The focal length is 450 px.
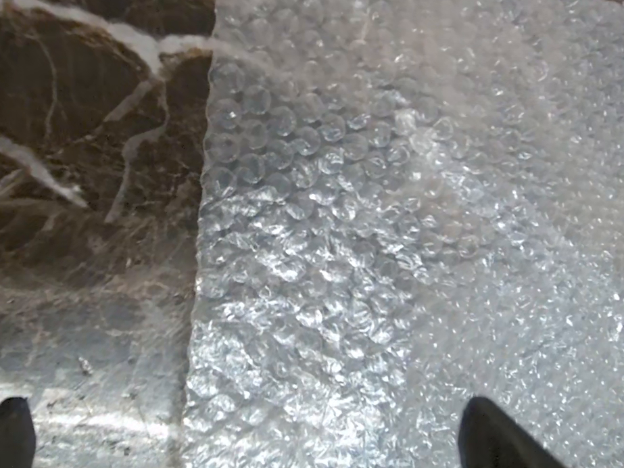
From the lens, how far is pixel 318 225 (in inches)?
6.73

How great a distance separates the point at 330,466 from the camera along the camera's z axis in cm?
19.5

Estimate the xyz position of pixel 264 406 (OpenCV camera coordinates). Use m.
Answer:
(-0.019, 0.056, 0.172)

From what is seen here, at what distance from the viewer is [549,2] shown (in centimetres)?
22.0

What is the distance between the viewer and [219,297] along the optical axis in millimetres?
154

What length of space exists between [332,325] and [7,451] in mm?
118

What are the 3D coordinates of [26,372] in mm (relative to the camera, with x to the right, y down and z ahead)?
(-82, 37, 125)

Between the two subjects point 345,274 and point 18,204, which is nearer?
point 18,204

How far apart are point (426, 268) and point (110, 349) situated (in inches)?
5.09

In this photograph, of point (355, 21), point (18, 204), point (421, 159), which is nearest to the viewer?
point (18, 204)

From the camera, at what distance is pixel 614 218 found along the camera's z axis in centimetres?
27.6

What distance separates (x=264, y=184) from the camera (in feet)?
0.509

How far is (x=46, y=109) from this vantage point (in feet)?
0.373

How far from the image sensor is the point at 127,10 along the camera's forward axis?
0.120 meters

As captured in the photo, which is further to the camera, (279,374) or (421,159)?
(421,159)

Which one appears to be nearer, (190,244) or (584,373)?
(190,244)

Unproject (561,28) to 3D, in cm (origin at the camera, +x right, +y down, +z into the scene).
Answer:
(11.7, -9.4, 22.7)

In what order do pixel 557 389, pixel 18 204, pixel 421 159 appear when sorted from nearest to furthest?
1. pixel 18 204
2. pixel 421 159
3. pixel 557 389

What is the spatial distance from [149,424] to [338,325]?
0.075m

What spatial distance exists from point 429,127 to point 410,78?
0.070 feet

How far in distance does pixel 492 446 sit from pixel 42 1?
0.142 m

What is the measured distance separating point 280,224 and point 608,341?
0.738 ft

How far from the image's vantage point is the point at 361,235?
0.183 m
